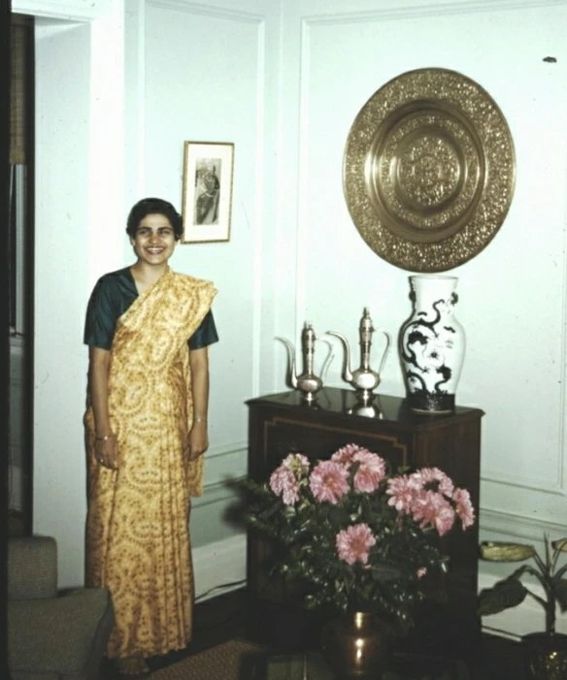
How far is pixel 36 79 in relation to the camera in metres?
3.47

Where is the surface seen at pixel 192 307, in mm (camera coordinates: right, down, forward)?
(-329, -119, 3441)

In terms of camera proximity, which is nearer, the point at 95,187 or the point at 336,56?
the point at 95,187

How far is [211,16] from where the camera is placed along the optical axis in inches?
152

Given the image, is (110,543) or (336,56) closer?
(110,543)

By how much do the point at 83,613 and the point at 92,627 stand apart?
5cm

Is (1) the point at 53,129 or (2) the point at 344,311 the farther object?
(2) the point at 344,311

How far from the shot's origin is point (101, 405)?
328cm

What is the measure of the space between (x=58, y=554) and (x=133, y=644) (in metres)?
0.47

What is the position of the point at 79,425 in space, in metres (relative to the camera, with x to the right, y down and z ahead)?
(-0.74, 0.31, 3.46)

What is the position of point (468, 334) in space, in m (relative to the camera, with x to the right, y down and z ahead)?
(0.72, -0.02, 3.69)

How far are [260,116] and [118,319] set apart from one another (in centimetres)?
129

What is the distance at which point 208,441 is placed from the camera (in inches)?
154

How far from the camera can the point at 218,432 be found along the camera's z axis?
4137mm

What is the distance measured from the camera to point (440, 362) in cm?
350

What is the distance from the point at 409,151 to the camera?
380 centimetres

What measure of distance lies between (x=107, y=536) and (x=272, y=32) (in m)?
2.25

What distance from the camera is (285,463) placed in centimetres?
218

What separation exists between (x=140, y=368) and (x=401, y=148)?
140 cm

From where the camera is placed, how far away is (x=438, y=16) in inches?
144

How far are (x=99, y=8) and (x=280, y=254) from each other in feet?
4.61
